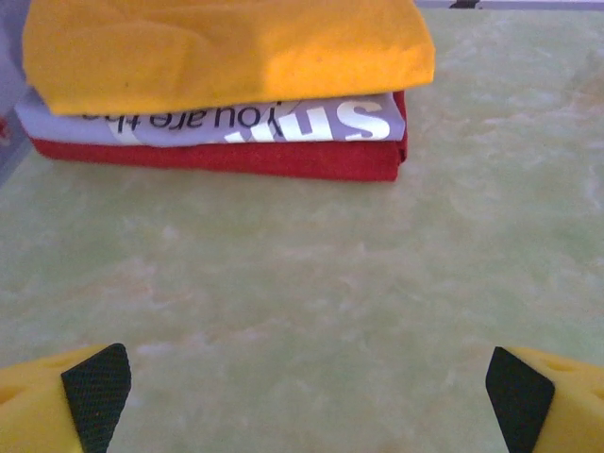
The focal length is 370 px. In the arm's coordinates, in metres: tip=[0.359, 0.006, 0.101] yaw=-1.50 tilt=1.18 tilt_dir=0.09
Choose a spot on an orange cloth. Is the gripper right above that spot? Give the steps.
Orange cloth: at (101, 57)
Spot straight below the gripper: (311, 415)
Error right in the picture ~ -0.110 m
Error up in the picture ~ 0.152 m
Picture right, in the arm's axes = (cos(yaw), sin(yaw)) = (cos(-1.50), sin(-1.50)) = (0.071, -0.997)
Picture up, in the arm's axes = (-sin(yaw), cos(yaw)) = (0.997, 0.071)
Move = error right * picture right + error up * picture up = -0.110 * (0.071, -0.997) + 0.152 * (0.997, 0.071) = (0.144, 0.120) m
Goal = tip + move = (0.359, 0.006) + (0.144, 0.120) = (0.503, 0.126) m
Distance to move = sqrt(0.144**2 + 0.120**2) = 0.187 m
Lined up (within 0.02 m)? 0.187 >= 0.02, so no
